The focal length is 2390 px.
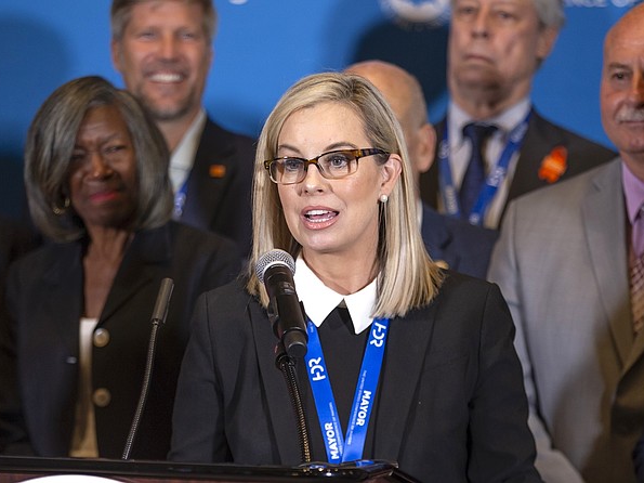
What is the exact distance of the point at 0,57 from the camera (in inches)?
391

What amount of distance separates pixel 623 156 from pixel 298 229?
2297mm

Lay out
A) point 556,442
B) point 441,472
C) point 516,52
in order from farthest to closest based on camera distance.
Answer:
point 516,52
point 556,442
point 441,472

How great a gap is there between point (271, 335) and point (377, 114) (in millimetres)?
579

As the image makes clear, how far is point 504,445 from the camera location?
5215 millimetres

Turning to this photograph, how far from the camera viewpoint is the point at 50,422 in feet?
24.1

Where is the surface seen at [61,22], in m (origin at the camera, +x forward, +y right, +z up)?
(9.80, -1.07, 0.90)

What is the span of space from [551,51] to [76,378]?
273cm

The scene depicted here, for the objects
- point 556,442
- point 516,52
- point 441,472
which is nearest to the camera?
point 441,472

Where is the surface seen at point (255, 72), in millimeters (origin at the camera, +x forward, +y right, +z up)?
(9625, -265, 681)

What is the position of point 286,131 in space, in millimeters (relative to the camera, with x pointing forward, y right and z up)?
(5441, -81, 250)

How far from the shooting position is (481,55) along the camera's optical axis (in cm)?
906

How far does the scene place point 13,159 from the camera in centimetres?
980

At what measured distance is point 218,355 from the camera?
17.7ft

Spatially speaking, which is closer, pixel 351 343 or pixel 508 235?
pixel 351 343

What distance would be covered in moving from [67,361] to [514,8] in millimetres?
2540

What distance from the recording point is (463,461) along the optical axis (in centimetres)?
529

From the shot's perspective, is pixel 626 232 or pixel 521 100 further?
pixel 521 100

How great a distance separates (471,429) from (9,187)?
4.76 metres

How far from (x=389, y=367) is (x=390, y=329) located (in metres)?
0.13

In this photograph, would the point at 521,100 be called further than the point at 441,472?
Yes

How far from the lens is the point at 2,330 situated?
7773 mm

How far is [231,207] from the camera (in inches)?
358
